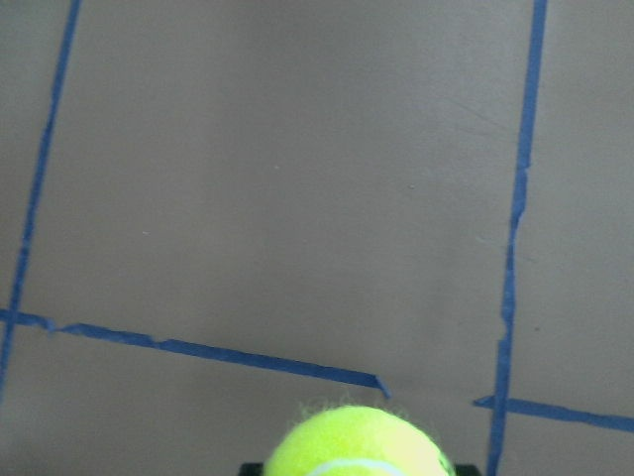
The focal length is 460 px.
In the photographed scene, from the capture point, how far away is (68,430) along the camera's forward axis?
0.367 m

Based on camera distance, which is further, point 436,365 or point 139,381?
point 139,381

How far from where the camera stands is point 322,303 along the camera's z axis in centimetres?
35.7

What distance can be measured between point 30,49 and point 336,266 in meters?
0.342

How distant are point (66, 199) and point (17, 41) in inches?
6.36

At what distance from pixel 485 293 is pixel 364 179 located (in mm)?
127

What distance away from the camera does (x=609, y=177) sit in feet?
1.131

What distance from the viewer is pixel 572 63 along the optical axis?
35.8 cm

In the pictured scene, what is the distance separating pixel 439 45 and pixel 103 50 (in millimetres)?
291

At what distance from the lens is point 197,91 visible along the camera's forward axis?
1.284ft

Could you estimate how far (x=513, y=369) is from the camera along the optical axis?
335 millimetres

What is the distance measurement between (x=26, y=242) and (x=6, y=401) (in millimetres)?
132

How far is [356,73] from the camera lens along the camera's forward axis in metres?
0.377

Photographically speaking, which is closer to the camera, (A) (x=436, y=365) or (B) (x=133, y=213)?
(A) (x=436, y=365)

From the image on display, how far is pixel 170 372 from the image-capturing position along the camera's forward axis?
364mm

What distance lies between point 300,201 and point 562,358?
227 millimetres

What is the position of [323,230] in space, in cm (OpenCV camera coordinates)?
(0.4, -0.5, 36.4)

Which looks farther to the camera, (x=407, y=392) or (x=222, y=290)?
(x=222, y=290)

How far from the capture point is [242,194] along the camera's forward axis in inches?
14.79

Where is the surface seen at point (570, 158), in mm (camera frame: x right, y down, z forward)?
(192, -60, 350)

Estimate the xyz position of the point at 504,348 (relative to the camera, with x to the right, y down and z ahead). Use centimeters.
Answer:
(13.8, 8.3, 33.8)
